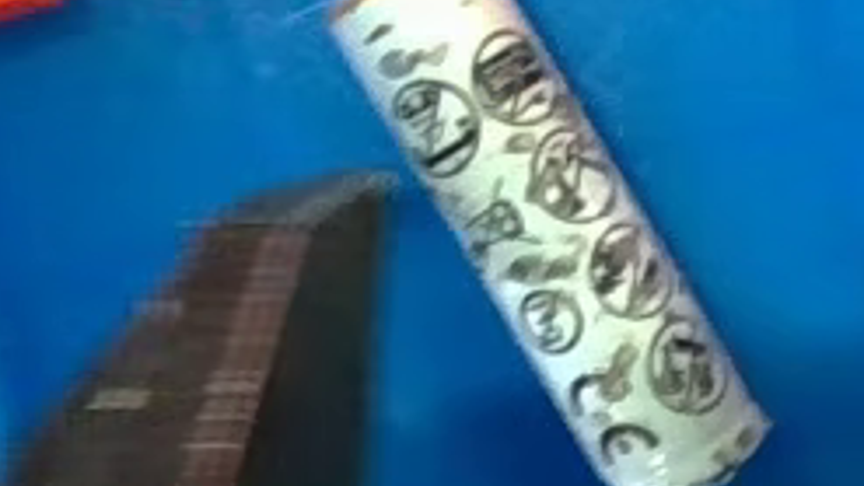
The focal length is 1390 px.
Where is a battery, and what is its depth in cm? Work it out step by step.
Pixel: (540, 229)
Edge pixels: (476, 271), (623, 183)
Span in pixels = sqrt((623 - 476)^2 + (271 - 183)^2) = 171 px
Actual span: about 1.4 cm
Distance from the camera = focal length * actual span / span in pixels = 1390 * 1.4 / 171 = 11.4 cm
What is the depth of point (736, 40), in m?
0.122
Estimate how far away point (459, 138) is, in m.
0.113
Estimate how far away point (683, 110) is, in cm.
12.2
